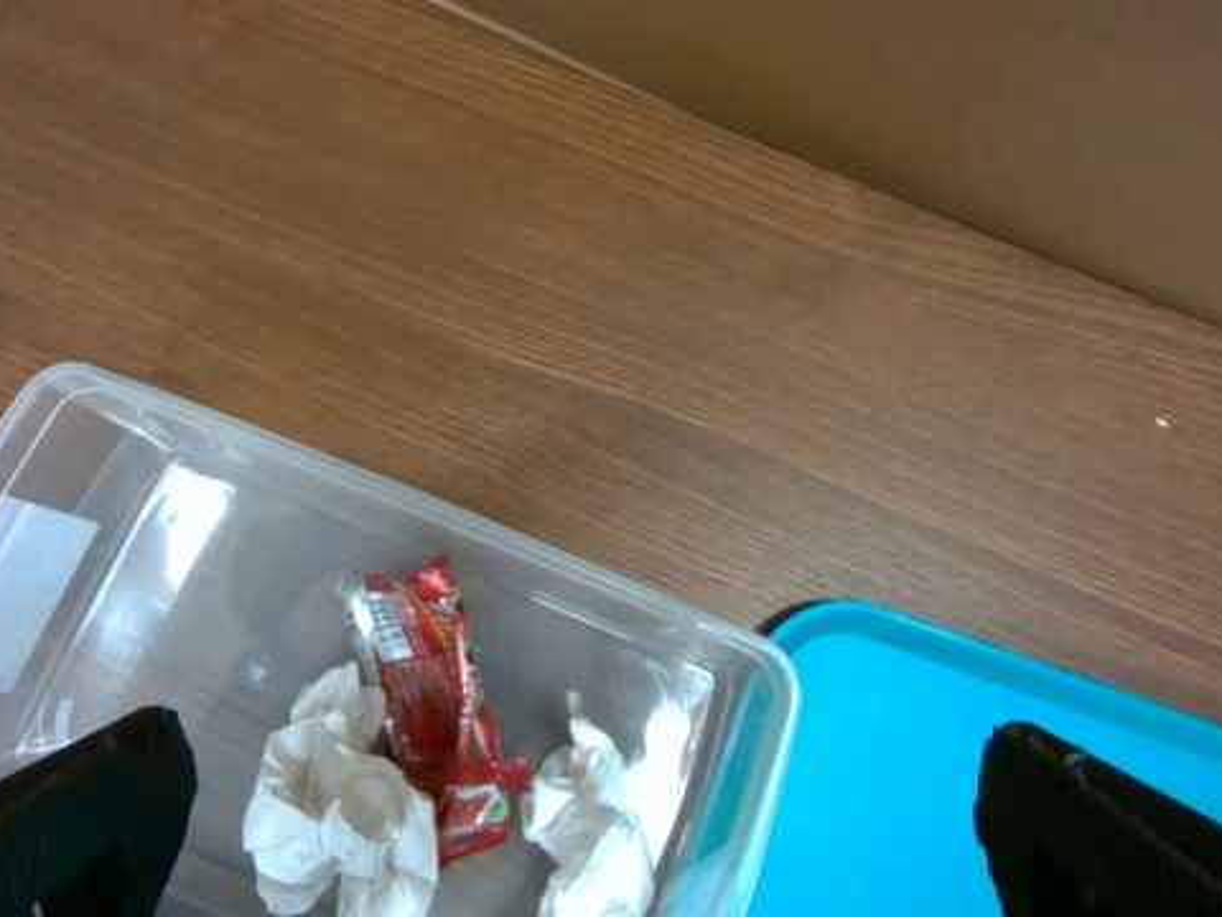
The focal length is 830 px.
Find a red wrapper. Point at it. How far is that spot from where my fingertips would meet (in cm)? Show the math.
Where the fingertips would meet: pixel (580, 754), depth ≈ 9.5 cm
Red wrapper: pixel (413, 638), depth ≈ 36.0 cm
Ahead = object depth - fingertip depth = 36.0 - 9.5 = 26.5 cm
Right of the fingertips ≈ -7.5 cm
Down from the fingertips ≈ 4.3 cm
Total distance = √(ahead² + right² + down²) = √(26.5² + (-7.5)² + 4.3²) = 27.9 cm
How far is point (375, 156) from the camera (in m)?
0.465
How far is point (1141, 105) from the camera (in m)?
0.344
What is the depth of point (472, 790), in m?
0.341
